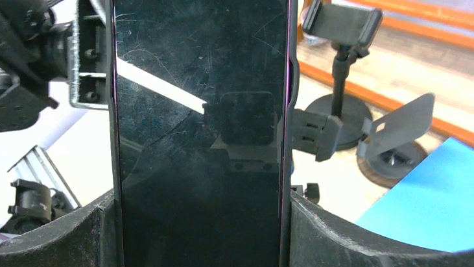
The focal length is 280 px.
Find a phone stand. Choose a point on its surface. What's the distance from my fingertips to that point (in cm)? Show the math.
Where the fingertips would meet: at (201, 189), depth: about 15.0 cm
Phone stand: at (392, 165), depth: about 41.4 cm
Forward = object depth - fingertip depth = 41.4 - 15.0 = 26.4 cm
Right of the fingertips: about 28.1 cm
Down from the fingertips: about -0.7 cm
Total distance = sqrt(forward^2 + right^2 + down^2) = sqrt(26.4^2 + 28.1^2 + (-0.7)^2) = 38.6 cm
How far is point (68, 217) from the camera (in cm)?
9.8
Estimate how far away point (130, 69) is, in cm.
11.1
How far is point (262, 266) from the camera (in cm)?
11.7
